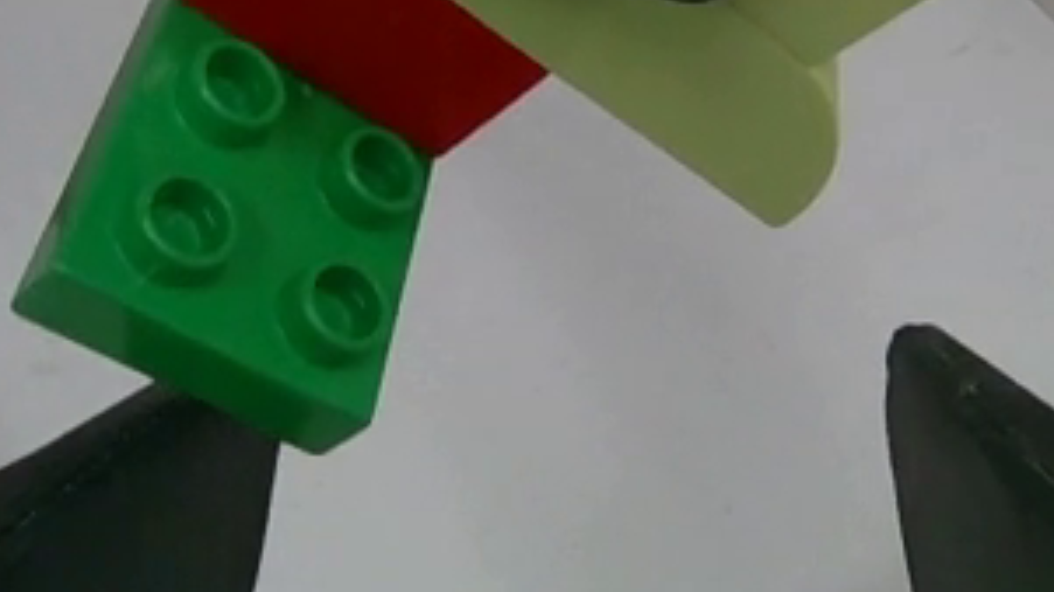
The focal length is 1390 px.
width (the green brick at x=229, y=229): 31 millimetres
